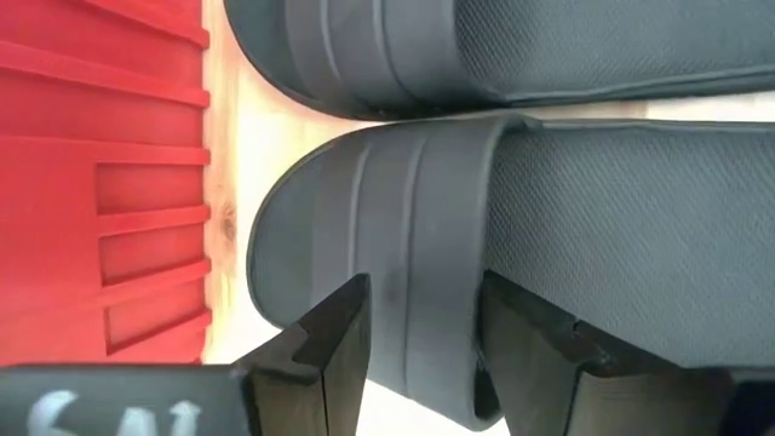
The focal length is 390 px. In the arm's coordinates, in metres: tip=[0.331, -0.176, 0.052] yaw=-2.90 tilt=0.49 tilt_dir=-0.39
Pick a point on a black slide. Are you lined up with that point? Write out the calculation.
Black slide: pixel (612, 211)
Where the gripper would land: (426, 290)
Gap right in the picture ≈ 0.048 m
Gap up in the picture ≈ 0.021 m
Picture right, in the arm's axes = (cos(yaw), sin(yaw)) = (cos(-2.90), sin(-2.90)) = (-0.971, -0.239)
Picture up, in the arm's axes = (-sin(yaw), cos(yaw)) = (0.239, -0.971)
Move = gap right * picture right + gap up * picture up = 0.048 * (-0.971, -0.239) + 0.021 * (0.239, -0.971) = (-0.042, -0.032) m
Goal = tip + move = (0.331, -0.176) + (-0.042, -0.032) = (0.289, -0.208) m
Distance to move = sqrt((-0.042)^2 + (-0.032)^2) = 0.053 m
Lined up (within 0.02 m)? 0.053 >= 0.02, so no
